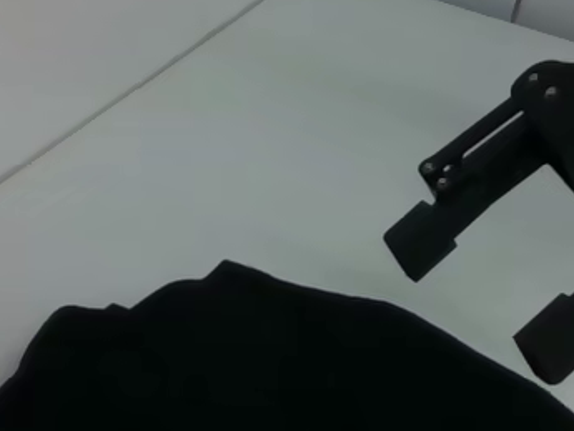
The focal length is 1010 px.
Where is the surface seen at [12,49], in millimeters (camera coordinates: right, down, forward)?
(-163, -99, 599)

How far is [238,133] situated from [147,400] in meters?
0.226

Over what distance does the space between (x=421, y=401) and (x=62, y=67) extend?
0.314 m

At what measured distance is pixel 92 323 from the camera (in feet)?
1.332

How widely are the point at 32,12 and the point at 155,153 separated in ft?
0.562

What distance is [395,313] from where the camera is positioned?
439mm

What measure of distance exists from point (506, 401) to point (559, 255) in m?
0.145

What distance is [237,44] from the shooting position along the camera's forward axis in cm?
66.2

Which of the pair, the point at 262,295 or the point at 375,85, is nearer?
the point at 262,295

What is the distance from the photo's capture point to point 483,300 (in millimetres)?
484

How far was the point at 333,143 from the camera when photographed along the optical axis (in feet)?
1.901

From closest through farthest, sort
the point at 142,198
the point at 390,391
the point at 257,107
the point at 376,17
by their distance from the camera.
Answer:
the point at 390,391 < the point at 142,198 < the point at 257,107 < the point at 376,17

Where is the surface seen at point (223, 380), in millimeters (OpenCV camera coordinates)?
(-24, 64, 389)

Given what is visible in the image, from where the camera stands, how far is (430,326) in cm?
43.5

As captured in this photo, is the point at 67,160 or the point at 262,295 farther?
the point at 67,160

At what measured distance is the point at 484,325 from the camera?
18.45 inches

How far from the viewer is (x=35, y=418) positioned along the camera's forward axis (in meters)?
0.362

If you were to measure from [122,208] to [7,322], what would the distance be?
3.91 inches

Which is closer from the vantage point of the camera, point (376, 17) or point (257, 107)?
point (257, 107)

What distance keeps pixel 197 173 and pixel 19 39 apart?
0.165 meters

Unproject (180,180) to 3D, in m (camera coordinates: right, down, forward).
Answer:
(-0.055, -0.018, 0.520)

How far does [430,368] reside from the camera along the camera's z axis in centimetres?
41.5

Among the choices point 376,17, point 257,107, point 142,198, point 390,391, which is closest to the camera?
point 390,391
